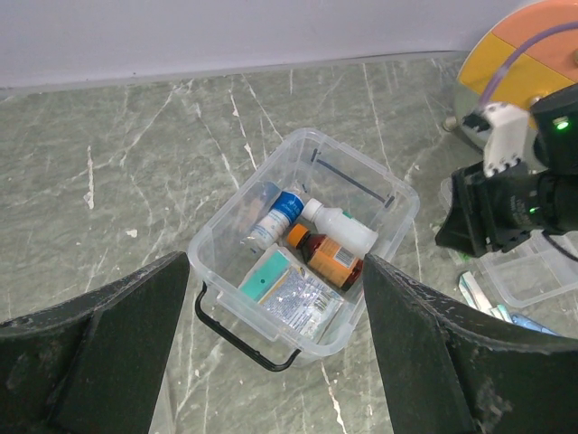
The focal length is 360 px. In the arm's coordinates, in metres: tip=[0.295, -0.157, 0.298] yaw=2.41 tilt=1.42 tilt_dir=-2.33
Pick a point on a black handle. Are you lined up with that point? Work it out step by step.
Black handle: pixel (236, 341)
Where the gripper would land, going straight down: (251, 356)
Gap right in the image ≈ -0.016 m
Gap up in the image ≈ 0.013 m
Image right, in the arm's axes = (cos(yaw), sin(yaw)) = (cos(2.41), sin(2.41)) = (-0.744, 0.668)
Image up, in the arm's axes = (-sin(yaw), cos(yaw)) = (-0.668, -0.744)
Move = gap right × image right + gap up × image up = -0.016 × (-0.744, 0.668) + 0.013 × (-0.668, -0.744) = (0.003, -0.020) m
Goal = tip + move = (0.295, -0.157) + (0.003, -0.020) = (0.298, -0.177) m
Distance to move = √(0.003² + (-0.020)²) = 0.02022 m
Lined up (within 0.02 m)? 0.02022 ≥ 0.02, so no
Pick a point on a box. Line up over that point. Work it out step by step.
Box: pixel (313, 166)
Where the gripper would land, going straight down: (251, 356)
Gap right in the image ≈ 0.064 m
Gap up in the image ≈ 0.237 m
Image right, in the arm's axes = (cos(yaw), sin(yaw)) = (cos(2.41), sin(2.41)) = (-0.744, 0.668)
Image up, in the arm's axes = (-sin(yaw), cos(yaw)) = (-0.668, -0.744)
Move = gap right × image right + gap up × image up = 0.064 × (-0.744, 0.668) + 0.237 × (-0.668, -0.744) = (-0.206, -0.134) m
Goal = tip + move = (0.295, -0.157) + (-0.206, -0.134) = (0.089, -0.291) m
Distance to move = √((-0.206)² + (-0.134)²) = 0.246 m
Lined up before the move (within 0.02 m)? 0.246 ≥ 0.02, so no
